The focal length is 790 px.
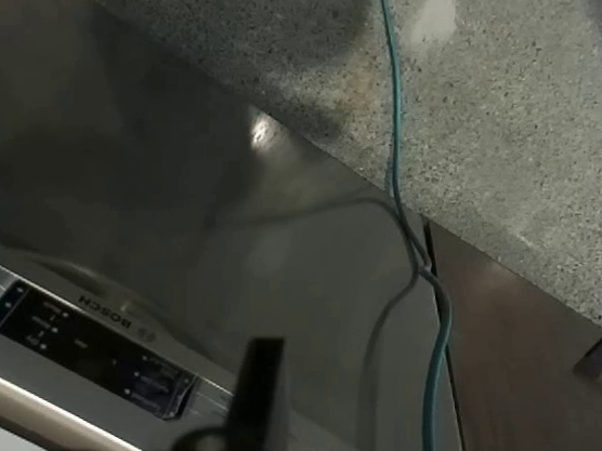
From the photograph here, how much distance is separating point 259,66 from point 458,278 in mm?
418

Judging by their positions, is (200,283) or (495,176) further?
(495,176)

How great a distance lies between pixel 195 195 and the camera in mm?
756

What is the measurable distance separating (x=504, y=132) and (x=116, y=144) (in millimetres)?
620

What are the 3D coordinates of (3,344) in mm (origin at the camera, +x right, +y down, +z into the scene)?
(-158, 64, 432)

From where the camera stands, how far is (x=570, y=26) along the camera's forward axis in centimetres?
109.3

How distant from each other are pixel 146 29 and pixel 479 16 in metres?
0.462

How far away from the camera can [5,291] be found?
46.1 cm

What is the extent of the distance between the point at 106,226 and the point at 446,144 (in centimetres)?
67.3

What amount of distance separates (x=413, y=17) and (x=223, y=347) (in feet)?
2.264

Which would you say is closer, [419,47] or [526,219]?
[419,47]

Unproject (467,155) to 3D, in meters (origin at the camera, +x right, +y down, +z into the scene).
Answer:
(0.246, -0.103, 1.173)

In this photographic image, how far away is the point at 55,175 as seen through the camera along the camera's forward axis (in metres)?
0.637

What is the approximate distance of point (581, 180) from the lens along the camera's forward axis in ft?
3.845

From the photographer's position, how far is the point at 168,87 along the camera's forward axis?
96.6 cm

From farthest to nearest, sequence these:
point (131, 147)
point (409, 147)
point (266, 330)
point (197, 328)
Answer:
point (409, 147), point (131, 147), point (266, 330), point (197, 328)

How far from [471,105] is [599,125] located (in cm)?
18.8

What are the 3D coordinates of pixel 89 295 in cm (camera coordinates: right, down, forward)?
(-12.9, 4.4, 49.3)

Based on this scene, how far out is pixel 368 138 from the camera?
1.179m

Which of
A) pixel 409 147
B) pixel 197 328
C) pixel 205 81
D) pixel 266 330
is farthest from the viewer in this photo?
pixel 409 147

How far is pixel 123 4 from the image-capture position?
114.6cm

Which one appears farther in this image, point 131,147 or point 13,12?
point 13,12

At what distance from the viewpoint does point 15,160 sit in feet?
2.036
